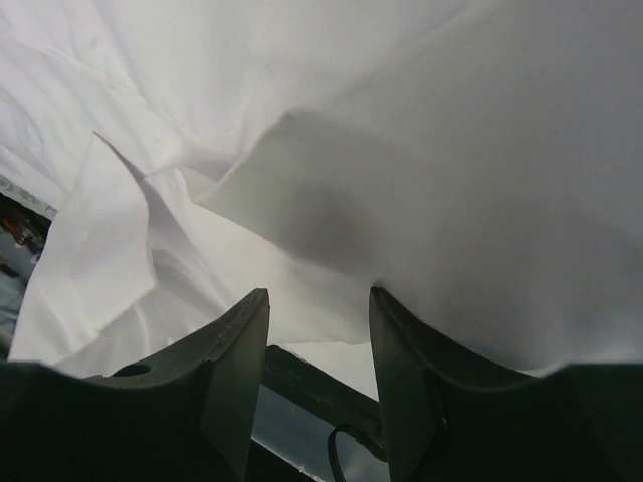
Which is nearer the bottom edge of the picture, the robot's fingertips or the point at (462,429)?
The point at (462,429).

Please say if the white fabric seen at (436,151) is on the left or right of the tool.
Right.

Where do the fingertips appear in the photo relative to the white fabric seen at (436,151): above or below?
Below.

